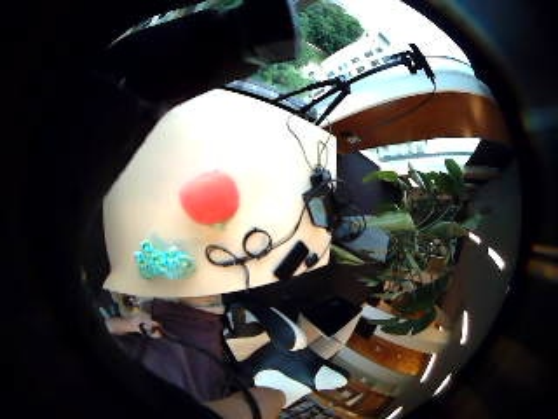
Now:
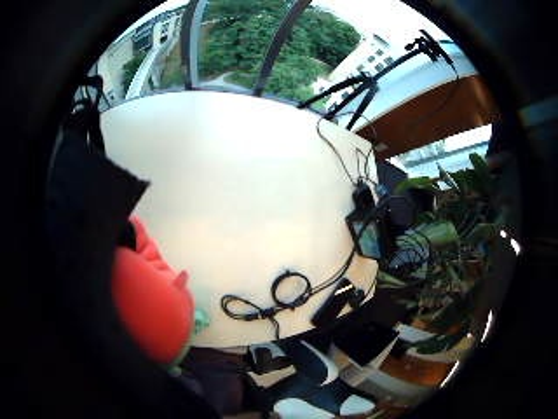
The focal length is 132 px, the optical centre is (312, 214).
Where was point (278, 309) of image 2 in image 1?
[248, 258]
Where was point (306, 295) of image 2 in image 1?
[268, 249]
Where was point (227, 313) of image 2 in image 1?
[210, 260]
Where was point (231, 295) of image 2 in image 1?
[212, 245]
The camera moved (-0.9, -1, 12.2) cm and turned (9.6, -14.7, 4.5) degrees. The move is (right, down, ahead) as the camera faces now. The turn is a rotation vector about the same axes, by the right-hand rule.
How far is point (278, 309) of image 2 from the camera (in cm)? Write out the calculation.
Match in image 1: (248, 258)
Lens distortion: too large to triangulate
Depth ≈ 25.9 cm
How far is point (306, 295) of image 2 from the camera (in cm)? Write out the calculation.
Match in image 1: (268, 249)
Lens distortion: too large to triangulate
Depth ≈ 30.7 cm
